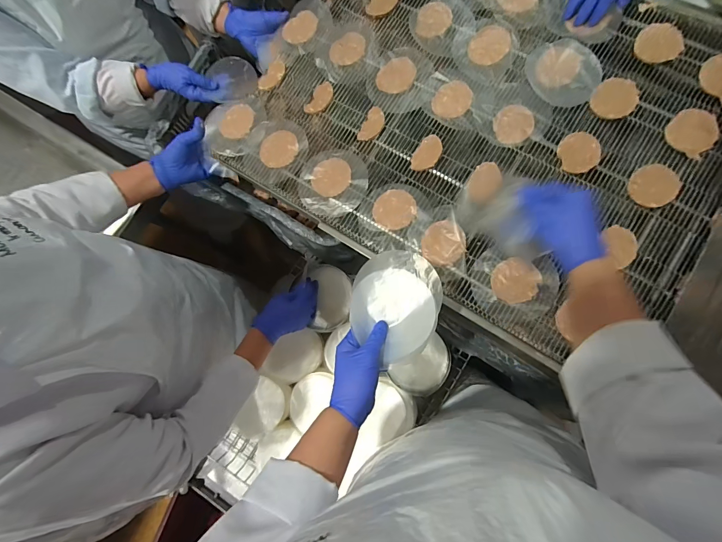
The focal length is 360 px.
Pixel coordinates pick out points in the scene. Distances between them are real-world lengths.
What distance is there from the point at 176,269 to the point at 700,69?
3.079 feet

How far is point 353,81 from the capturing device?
2.128 feet

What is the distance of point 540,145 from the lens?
583 millimetres

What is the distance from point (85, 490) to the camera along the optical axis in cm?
40.1

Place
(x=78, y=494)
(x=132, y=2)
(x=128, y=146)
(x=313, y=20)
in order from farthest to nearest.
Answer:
1. (x=128, y=146)
2. (x=132, y=2)
3. (x=313, y=20)
4. (x=78, y=494)

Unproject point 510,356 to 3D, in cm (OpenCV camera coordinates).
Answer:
(29.0, 16.5, 69.1)

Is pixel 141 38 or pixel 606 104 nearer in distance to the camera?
pixel 606 104

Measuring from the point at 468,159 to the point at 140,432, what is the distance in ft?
2.089

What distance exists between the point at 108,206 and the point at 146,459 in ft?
1.437

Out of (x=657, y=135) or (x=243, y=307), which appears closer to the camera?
(x=657, y=135)

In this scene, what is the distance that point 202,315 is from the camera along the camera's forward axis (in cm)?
65.7

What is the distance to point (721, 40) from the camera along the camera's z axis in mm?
573

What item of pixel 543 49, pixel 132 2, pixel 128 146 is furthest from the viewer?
pixel 128 146

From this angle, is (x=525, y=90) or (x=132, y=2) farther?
(x=132, y=2)

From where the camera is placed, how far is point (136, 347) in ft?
1.546

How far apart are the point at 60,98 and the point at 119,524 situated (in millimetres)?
915

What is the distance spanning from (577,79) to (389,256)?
0.447 m

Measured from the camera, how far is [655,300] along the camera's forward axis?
521mm

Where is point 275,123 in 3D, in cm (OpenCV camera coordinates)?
(-15.8, -27.1, 65.2)

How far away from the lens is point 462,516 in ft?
0.624

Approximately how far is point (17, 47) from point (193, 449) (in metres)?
0.763

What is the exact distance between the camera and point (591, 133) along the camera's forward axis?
57.5 cm

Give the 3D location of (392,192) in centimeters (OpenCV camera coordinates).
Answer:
(5.3, -13.4, 60.2)
